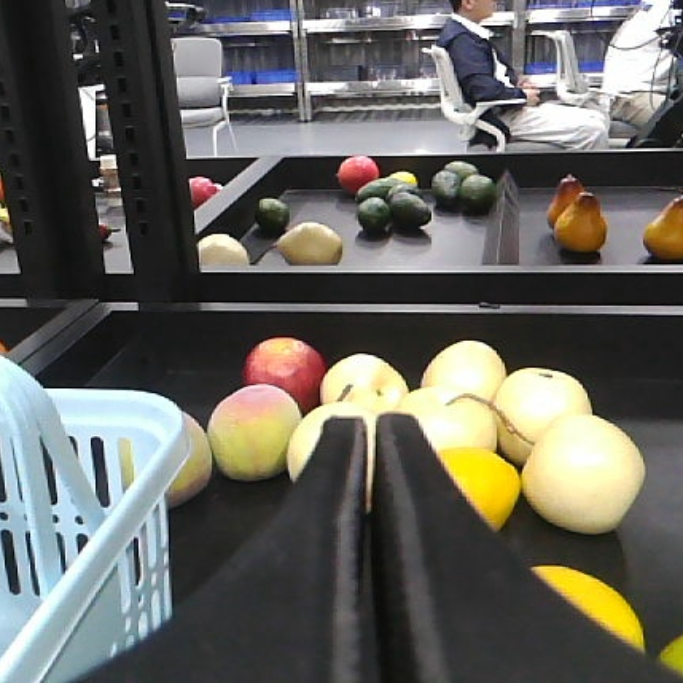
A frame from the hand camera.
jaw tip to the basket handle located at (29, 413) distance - 8.3 in
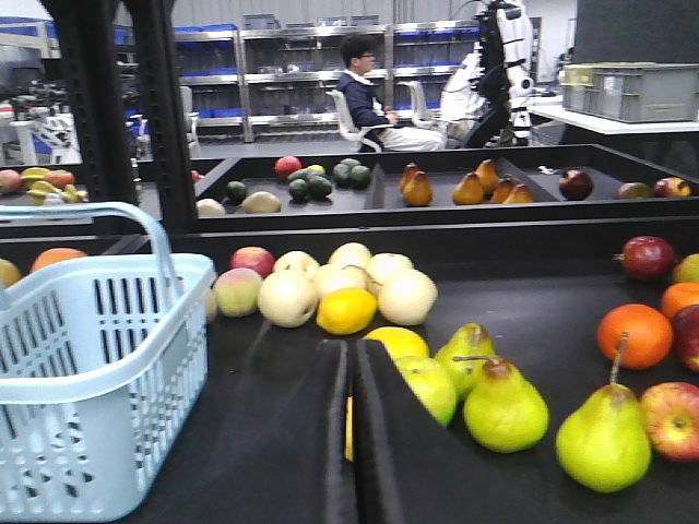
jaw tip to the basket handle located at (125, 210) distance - 15.8 in
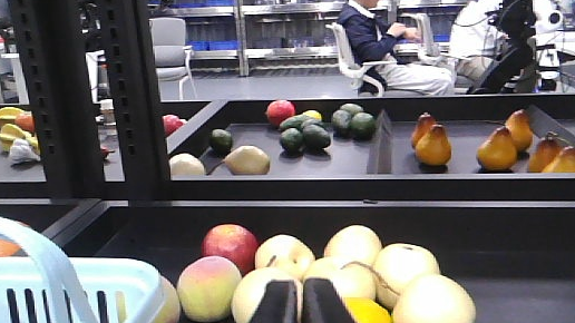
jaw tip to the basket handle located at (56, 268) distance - 8.9 in
